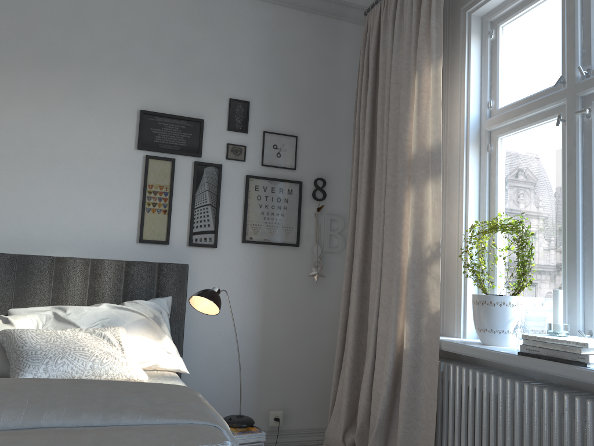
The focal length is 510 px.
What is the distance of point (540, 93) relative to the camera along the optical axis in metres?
2.23

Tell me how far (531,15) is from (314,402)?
2410 millimetres

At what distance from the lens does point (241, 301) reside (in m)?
3.08

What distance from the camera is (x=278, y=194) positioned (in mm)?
3206

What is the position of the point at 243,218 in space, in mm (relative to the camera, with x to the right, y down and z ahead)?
(-326, -84, 3128)

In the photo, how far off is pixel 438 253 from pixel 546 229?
45 centimetres

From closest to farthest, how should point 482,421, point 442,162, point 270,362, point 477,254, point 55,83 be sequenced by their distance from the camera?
point 482,421 < point 477,254 < point 442,162 < point 55,83 < point 270,362

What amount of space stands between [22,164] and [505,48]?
2.54 m

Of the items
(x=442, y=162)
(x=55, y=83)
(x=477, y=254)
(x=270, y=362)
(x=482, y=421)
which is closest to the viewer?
(x=482, y=421)

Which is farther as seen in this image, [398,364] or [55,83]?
[55,83]

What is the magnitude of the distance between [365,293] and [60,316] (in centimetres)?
156

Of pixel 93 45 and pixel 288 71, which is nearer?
pixel 93 45

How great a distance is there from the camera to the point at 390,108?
107 inches

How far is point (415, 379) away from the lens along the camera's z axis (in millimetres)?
2351

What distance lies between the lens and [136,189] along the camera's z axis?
9.59 feet

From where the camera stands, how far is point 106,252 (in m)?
2.84

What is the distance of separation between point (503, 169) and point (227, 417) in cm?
186

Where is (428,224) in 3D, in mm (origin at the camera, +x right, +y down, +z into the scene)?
(614, -37, 2391)

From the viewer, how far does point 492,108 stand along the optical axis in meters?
2.50

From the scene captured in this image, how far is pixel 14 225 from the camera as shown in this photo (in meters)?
2.70

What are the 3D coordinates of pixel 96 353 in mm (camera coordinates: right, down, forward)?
(-810, 488, 2080)

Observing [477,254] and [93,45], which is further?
[93,45]

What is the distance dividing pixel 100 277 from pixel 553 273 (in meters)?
2.15
